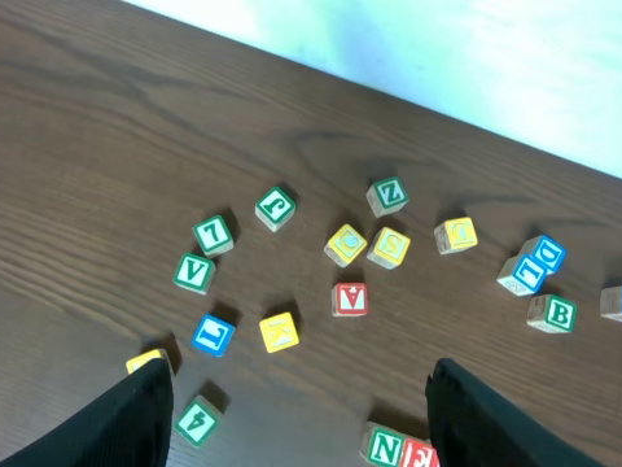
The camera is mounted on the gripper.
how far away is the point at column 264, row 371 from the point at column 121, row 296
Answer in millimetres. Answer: Approximately 160 millimetres.
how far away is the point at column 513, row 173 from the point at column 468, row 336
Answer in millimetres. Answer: Approximately 199 millimetres.
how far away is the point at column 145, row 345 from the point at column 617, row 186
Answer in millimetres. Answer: Approximately 558 millimetres.
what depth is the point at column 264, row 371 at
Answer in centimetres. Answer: Approximately 40.7 centimetres.
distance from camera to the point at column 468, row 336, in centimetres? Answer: Approximately 43.9 centimetres.
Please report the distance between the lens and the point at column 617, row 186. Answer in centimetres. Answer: Approximately 50.6 centimetres.
